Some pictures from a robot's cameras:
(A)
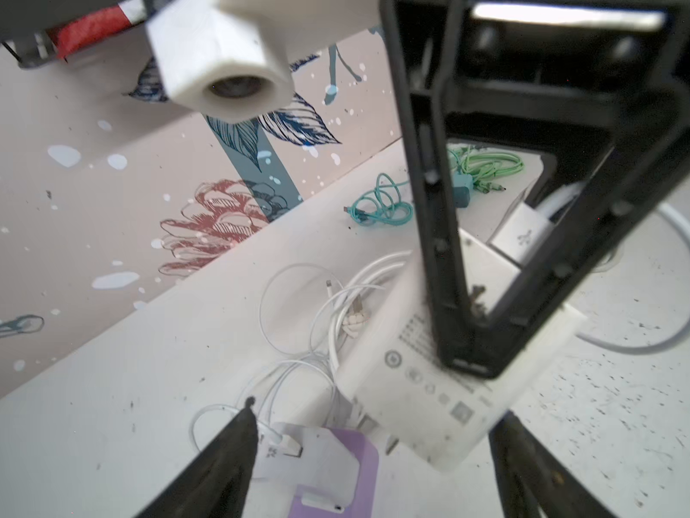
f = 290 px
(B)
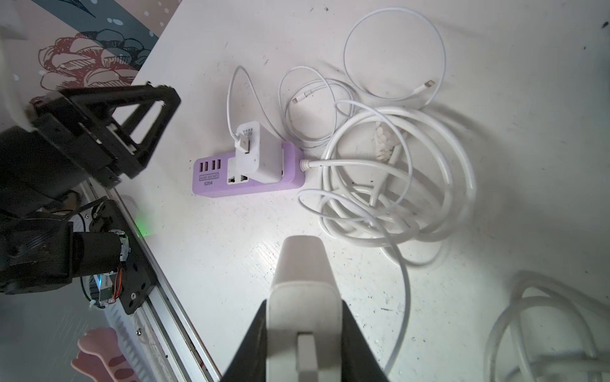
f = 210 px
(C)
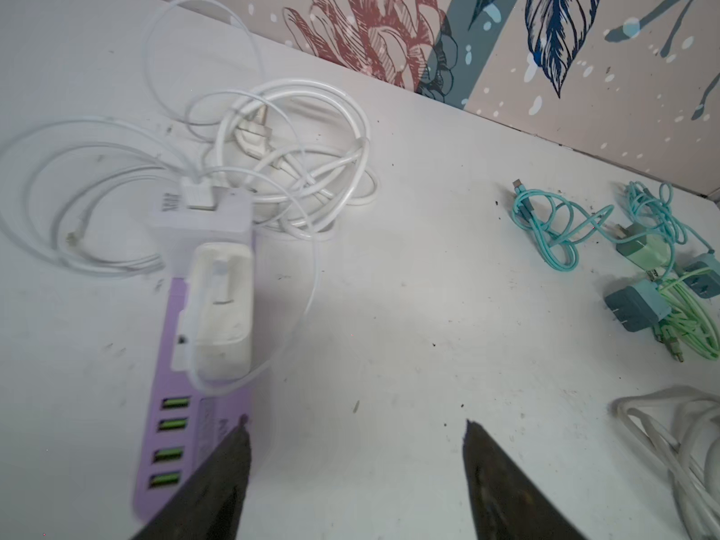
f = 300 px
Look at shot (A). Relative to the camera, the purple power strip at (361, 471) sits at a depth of 0.21 m.
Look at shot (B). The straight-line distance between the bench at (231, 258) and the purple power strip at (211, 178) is 0.11 m.
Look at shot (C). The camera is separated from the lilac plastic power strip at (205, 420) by 0.16 m.
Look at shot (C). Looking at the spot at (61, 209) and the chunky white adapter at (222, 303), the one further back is the spot at (61, 209).
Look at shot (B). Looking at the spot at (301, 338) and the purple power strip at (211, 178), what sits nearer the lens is the spot at (301, 338).
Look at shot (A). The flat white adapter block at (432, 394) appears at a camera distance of 0.08 m.
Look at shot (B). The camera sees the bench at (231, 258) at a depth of 0.30 m.
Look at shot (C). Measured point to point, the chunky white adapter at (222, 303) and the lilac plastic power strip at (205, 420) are 0.07 m apart.
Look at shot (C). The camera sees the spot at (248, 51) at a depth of 0.38 m.
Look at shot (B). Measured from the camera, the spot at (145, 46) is 0.49 m away.
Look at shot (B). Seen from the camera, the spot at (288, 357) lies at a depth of 0.07 m.
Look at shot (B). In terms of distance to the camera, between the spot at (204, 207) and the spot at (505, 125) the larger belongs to the spot at (204, 207).
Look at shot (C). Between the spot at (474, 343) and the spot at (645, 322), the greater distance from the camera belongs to the spot at (645, 322).
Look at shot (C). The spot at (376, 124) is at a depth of 0.38 m.
